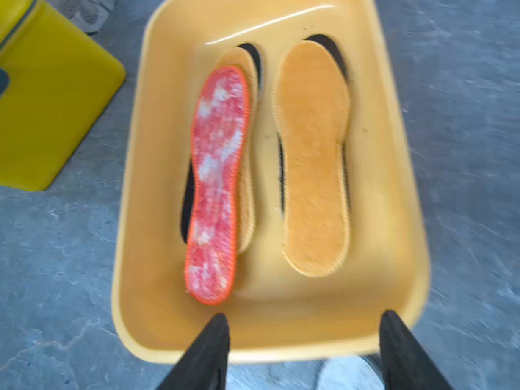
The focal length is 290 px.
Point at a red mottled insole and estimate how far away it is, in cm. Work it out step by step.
Pixel: (223, 103)
Endpoints: (204, 302), (225, 66)
Size in pixels = √((225 - 204)² + (302 - 66)²) = 237 px
Physical size ≈ 22.8 cm
Distance = focal length × physical size / size in pixels = 290 × 22.8 / 237 = 27.9 cm
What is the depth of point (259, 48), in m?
0.35
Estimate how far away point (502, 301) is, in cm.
21.8
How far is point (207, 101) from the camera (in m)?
0.31
